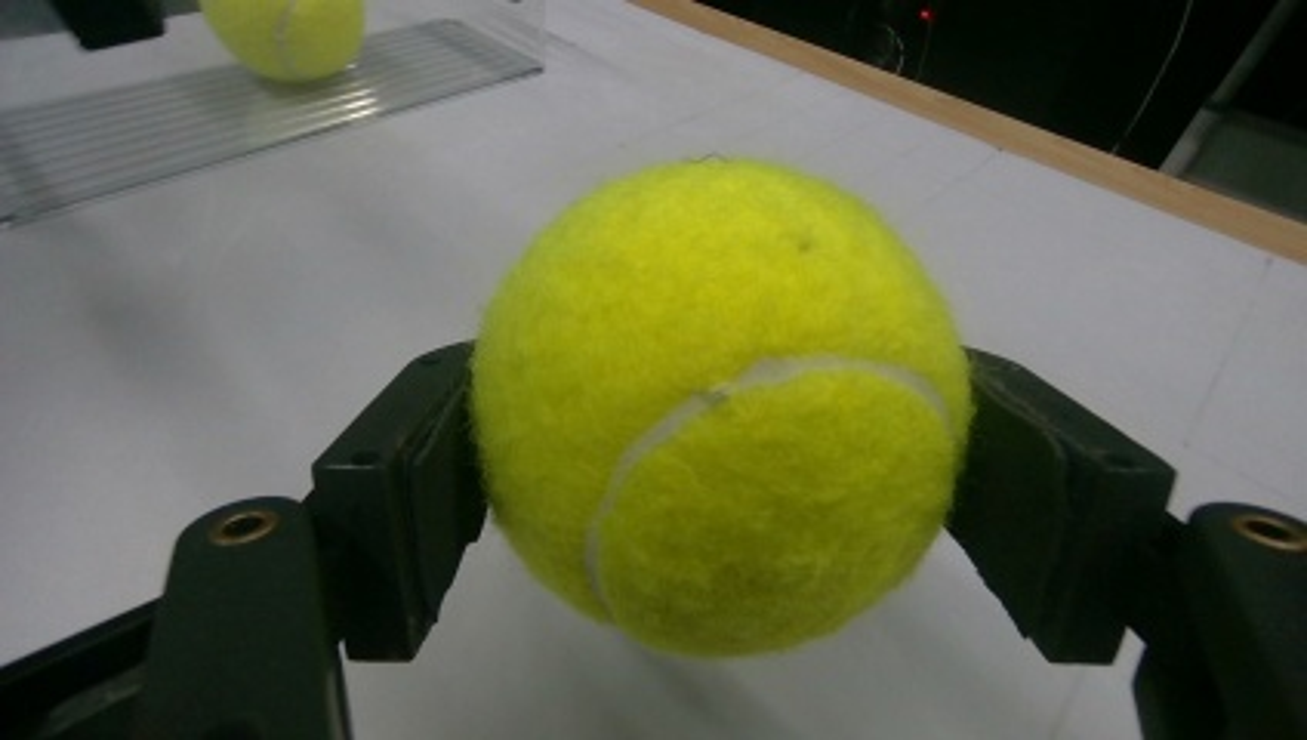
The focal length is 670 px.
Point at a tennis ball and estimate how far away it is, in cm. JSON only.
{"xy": [722, 393], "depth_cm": 6.1}
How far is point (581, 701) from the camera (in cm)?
13.5
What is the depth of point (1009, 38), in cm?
143.4
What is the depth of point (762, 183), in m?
0.071
